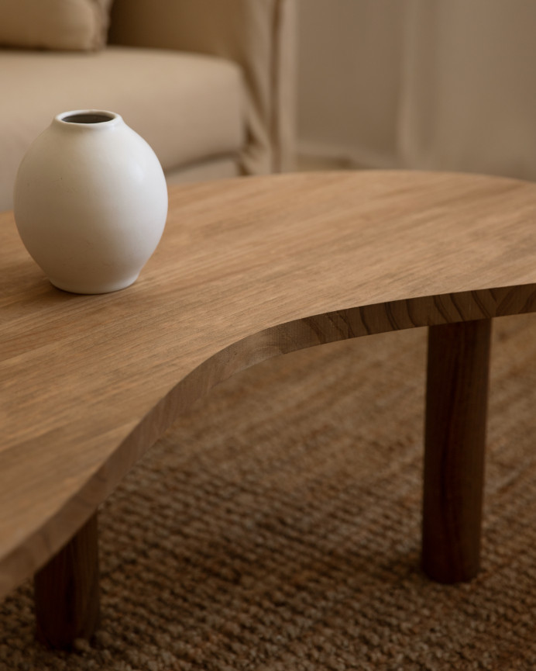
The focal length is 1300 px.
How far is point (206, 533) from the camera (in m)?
1.770
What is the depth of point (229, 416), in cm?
209.6
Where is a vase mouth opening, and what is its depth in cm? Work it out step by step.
Position in the image: (87, 117)
Edge pixels: (56, 118), (120, 117)
Size in the image = sqrt((120 - 56)**2 + (118 - 117)**2) = 64 px
Real size ~ 6.7 cm
Distance from the camera = focal length * real size / size in the image = 1300 * 6.7 / 64 = 136.1 cm
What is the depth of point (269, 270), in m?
1.417
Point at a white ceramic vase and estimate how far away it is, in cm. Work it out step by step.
Position in the image: (91, 202)
Edge pixels: (86, 111), (94, 292)
Size in the image = sqrt((94 - 86)**2 + (292 - 111)**2) = 181 px
Real size ~ 18.4 cm
Distance from the camera = focal length * real size / size in the image = 1300 * 18.4 / 181 = 132.2 cm
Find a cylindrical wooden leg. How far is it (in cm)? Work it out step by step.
Position in the image: (455, 447)
Edge pixels: (448, 580), (462, 324)
Size in the image = sqrt((462 - 448)**2 + (580 - 324)**2) = 256 px
Real size ~ 31.5 cm
Distance from the camera = focal length * real size / size in the image = 1300 * 31.5 / 256 = 160.0 cm
